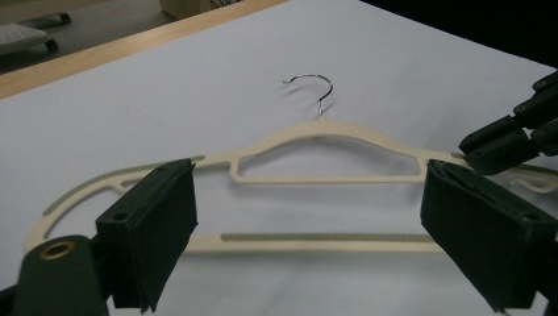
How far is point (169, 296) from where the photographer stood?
17.4cm

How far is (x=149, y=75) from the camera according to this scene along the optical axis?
33.3 centimetres

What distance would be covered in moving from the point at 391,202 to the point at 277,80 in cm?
19.0

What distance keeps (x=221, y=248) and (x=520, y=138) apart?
0.22 meters

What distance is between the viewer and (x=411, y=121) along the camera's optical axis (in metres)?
0.29

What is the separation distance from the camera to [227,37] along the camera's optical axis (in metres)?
0.40

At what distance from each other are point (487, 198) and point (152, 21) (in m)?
2.09

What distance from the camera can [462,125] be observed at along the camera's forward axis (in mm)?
293

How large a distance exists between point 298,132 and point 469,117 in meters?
0.19

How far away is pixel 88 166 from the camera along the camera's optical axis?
24.0 cm

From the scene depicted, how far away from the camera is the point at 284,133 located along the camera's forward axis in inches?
10.87

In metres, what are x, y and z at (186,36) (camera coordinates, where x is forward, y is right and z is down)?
(0.401, -0.131, -0.172)

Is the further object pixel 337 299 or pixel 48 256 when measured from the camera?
pixel 337 299

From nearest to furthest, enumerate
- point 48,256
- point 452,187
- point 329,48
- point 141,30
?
1. point 48,256
2. point 452,187
3. point 329,48
4. point 141,30

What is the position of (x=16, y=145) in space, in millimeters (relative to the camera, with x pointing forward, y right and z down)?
(253, -235, -11)

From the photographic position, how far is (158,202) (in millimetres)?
73

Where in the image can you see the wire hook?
[330, 86]

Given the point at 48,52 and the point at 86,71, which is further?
the point at 48,52
